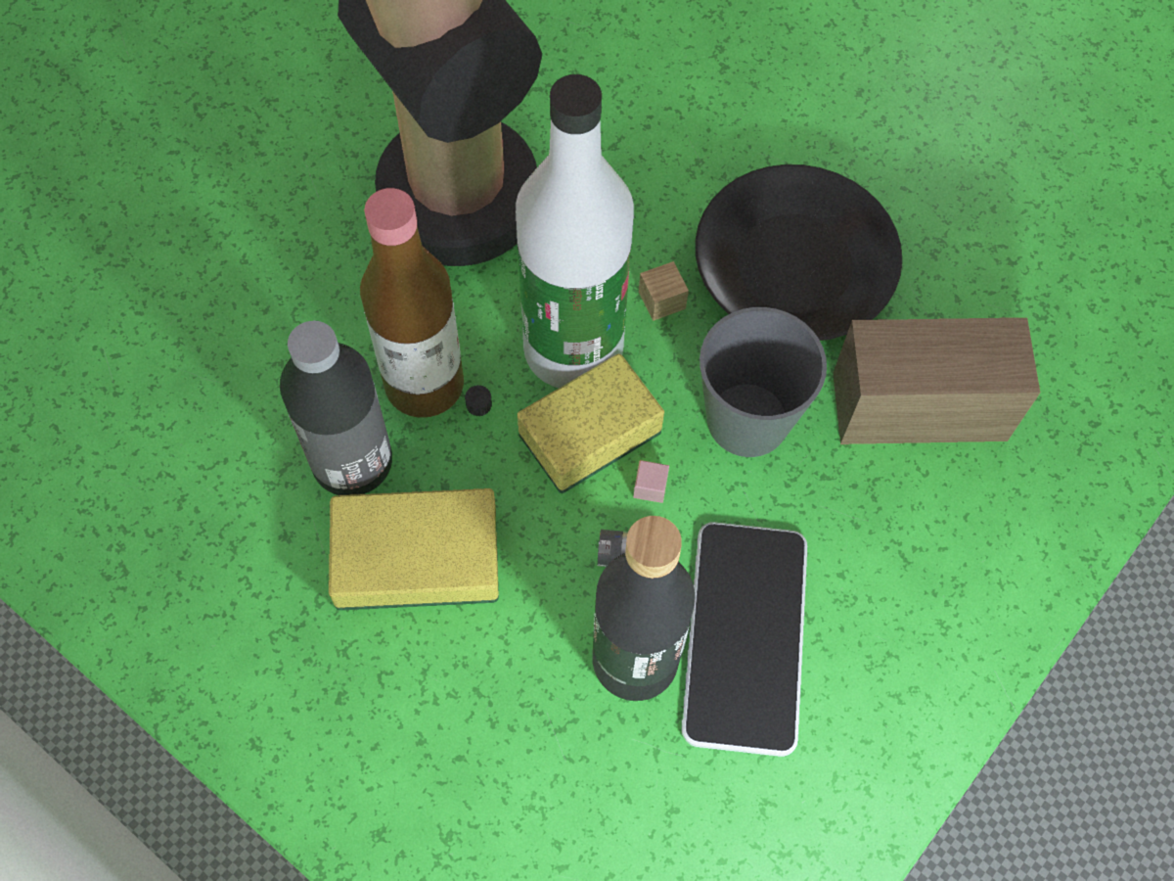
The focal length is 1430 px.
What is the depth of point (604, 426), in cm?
102.3
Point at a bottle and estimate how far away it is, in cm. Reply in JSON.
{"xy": [643, 613], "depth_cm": 83.2}
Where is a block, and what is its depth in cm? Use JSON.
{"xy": [662, 291], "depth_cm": 108.1}
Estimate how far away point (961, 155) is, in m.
1.17
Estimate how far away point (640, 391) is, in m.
1.03
